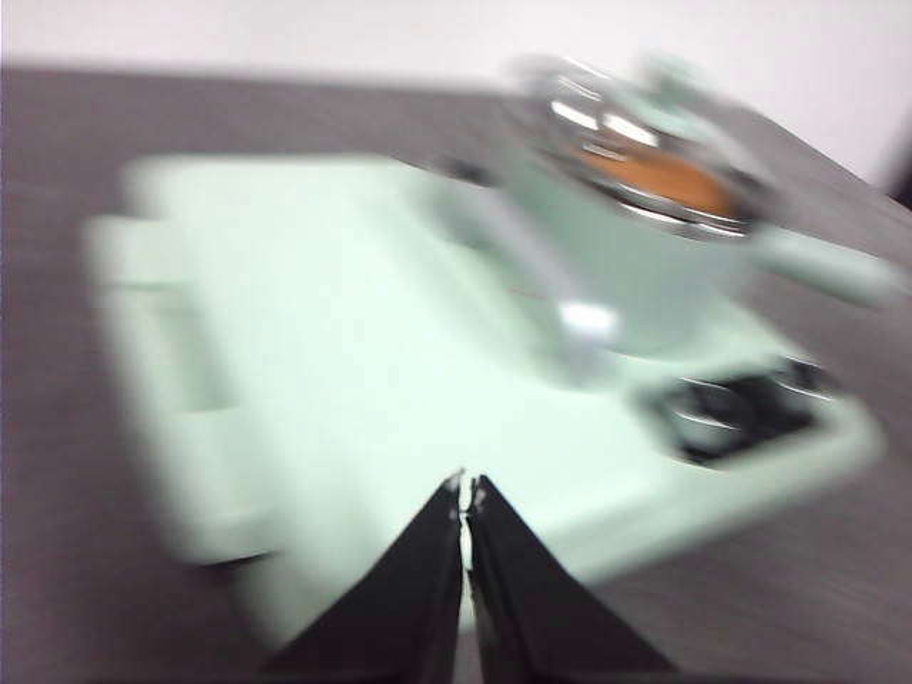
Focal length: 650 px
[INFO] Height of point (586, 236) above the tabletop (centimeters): 11.6
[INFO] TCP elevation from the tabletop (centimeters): 17.6
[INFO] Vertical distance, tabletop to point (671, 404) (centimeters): 7.3
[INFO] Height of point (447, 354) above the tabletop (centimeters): 8.6
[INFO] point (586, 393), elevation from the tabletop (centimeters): 8.7
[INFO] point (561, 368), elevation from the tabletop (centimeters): 9.8
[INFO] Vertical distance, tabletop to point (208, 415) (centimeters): 7.9
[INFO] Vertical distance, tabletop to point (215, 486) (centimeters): 7.9
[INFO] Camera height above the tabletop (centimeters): 27.7
